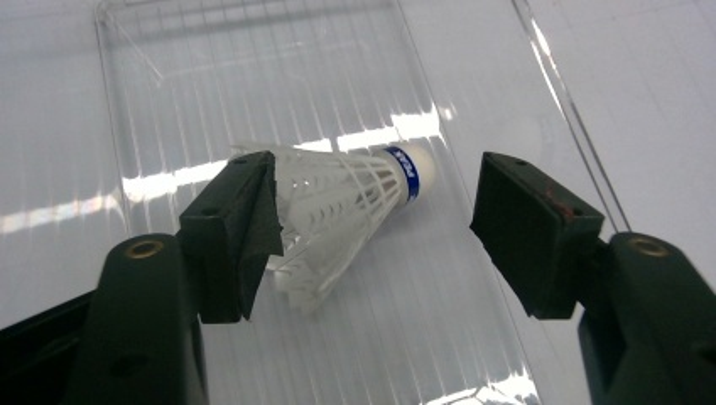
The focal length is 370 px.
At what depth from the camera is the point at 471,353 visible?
16.2cm

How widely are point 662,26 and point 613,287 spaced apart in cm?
23.8

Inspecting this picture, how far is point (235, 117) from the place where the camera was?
0.177 meters

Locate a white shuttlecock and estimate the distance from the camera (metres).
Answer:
[347,210], 0.142 metres

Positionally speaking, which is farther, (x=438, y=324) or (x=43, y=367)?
(x=438, y=324)

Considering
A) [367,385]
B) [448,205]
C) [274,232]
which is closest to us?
[274,232]

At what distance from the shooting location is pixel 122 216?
16.0 cm

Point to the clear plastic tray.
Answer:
(169,102)

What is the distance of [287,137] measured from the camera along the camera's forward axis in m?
0.177

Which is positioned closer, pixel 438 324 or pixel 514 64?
pixel 438 324

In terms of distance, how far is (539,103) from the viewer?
7.76 inches

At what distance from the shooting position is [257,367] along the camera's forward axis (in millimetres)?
151

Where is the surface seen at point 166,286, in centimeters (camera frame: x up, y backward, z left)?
(-1.4, -6.4, 3.4)

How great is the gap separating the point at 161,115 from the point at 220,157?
0.116 ft

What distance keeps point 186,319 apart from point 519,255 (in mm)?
76

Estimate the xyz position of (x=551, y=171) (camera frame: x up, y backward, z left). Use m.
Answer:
(0.016, -0.188, -0.099)

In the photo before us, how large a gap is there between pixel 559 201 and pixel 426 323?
9.8cm

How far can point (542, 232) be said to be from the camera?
83mm

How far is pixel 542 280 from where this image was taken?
0.084m
